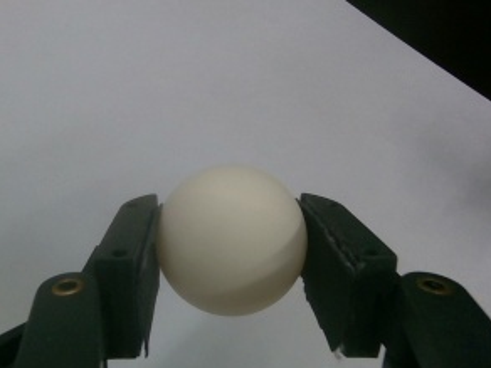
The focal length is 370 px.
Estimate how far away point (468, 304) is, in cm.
6.1
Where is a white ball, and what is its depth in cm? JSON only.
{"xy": [231, 239], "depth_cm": 7.1}
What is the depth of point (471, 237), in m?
0.301
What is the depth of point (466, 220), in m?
0.312
